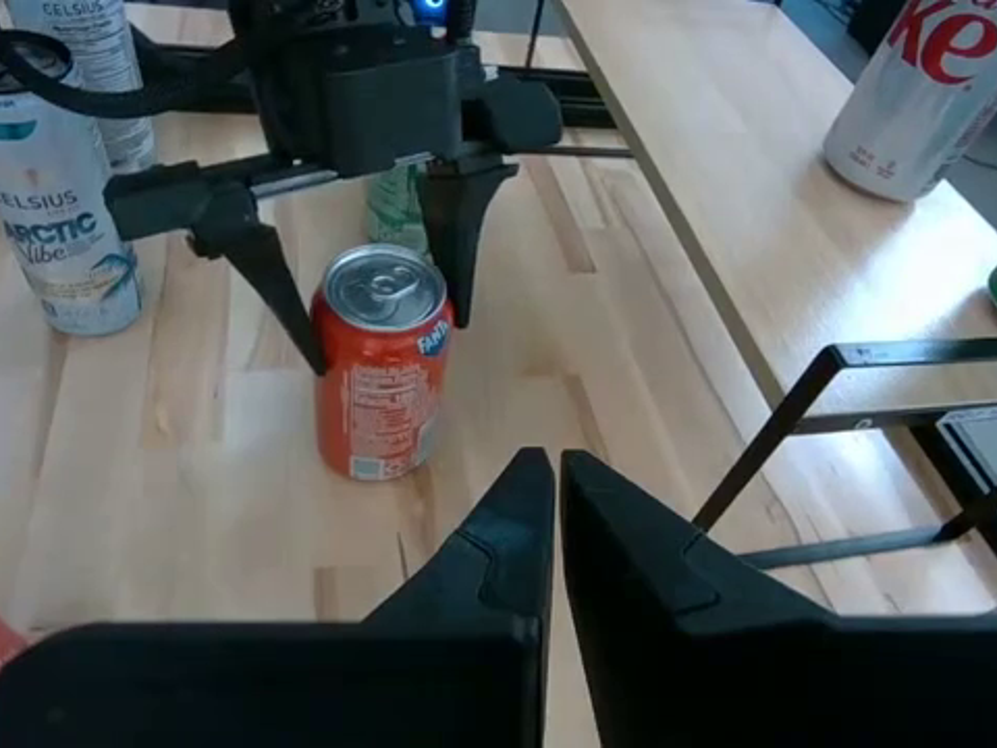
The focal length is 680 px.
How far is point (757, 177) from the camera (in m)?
0.367
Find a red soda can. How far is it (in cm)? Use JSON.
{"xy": [381, 310], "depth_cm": 29.0}
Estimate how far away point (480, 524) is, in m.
0.077
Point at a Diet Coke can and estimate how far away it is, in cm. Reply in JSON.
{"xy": [958, 52], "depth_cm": 30.9}
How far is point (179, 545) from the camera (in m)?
0.329
